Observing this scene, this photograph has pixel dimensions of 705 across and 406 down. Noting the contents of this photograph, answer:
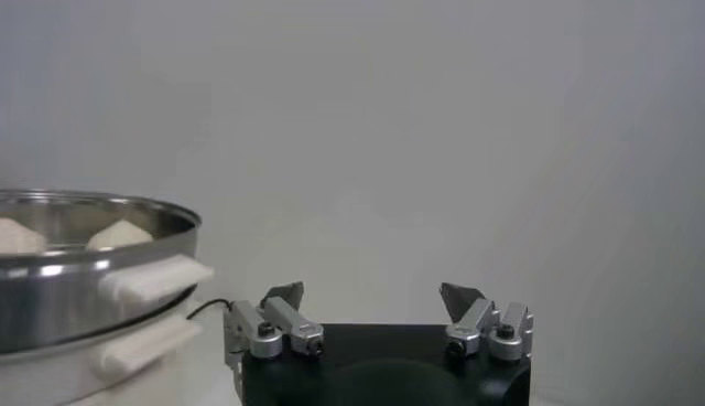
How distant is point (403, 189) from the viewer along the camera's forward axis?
584mm

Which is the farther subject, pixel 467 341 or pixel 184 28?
pixel 184 28

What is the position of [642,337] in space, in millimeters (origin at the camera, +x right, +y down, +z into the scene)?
(408, 184, 516)

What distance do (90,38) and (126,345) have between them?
710 millimetres

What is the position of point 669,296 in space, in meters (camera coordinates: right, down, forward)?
(0.436, 0.124, 0.505)

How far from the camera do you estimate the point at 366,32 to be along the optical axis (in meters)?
0.578

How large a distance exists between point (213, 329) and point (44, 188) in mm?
537

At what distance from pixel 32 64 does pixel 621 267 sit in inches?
45.40

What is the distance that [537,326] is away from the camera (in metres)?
0.550

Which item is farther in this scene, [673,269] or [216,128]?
[216,128]

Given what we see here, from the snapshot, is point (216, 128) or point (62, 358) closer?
point (62, 358)

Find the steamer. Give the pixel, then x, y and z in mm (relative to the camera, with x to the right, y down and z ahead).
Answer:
[99,259], at (-190, 39, 268)

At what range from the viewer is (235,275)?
2.207 ft

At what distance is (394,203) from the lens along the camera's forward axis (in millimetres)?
589

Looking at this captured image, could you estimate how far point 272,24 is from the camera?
617mm

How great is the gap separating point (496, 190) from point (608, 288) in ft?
0.692

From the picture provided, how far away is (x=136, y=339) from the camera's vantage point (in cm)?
29.6

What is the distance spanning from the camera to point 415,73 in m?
0.564
